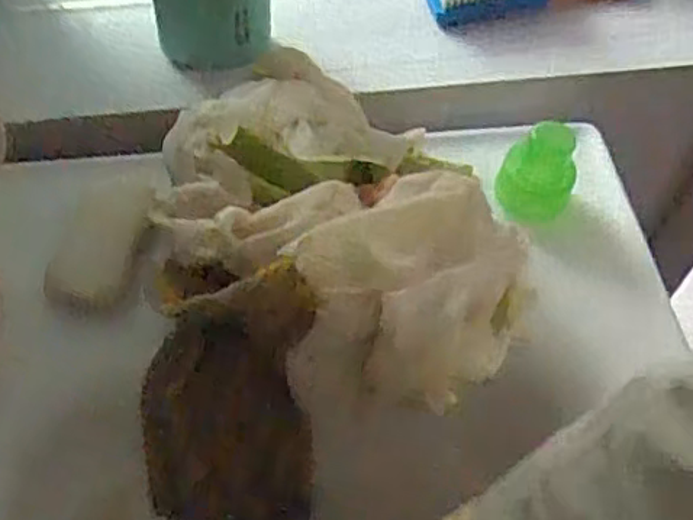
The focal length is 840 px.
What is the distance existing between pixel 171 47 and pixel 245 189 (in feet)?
0.579

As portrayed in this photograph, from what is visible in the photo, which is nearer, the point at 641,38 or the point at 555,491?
the point at 555,491

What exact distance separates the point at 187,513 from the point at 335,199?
196mm

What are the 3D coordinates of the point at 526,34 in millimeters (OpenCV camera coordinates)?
(126, -158, 585)

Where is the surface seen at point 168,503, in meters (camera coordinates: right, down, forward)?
(-0.097, 0.133, 0.467)

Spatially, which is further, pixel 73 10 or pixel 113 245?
pixel 73 10

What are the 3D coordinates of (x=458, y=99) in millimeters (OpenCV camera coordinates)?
(75, -107, 560)

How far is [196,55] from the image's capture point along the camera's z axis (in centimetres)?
53.5

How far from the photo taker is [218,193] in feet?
1.331

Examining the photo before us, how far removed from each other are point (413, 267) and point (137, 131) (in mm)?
220

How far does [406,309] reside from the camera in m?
0.390

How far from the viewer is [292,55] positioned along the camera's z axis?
1.607ft

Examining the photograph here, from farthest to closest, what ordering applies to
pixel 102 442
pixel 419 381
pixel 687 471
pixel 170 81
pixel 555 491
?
pixel 170 81, pixel 102 442, pixel 419 381, pixel 555 491, pixel 687 471

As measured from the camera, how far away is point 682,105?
601mm

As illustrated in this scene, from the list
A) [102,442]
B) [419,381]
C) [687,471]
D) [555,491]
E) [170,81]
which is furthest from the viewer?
[170,81]

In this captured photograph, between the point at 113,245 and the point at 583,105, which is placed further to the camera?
the point at 583,105

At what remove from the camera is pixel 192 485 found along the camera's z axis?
46.1 cm

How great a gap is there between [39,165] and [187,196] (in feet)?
0.482

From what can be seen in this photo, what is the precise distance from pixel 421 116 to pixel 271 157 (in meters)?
0.176

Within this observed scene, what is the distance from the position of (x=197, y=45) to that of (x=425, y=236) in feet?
0.735

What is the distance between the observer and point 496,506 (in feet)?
1.138

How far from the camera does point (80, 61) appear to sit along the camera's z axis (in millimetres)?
558

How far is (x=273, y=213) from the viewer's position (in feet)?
1.291
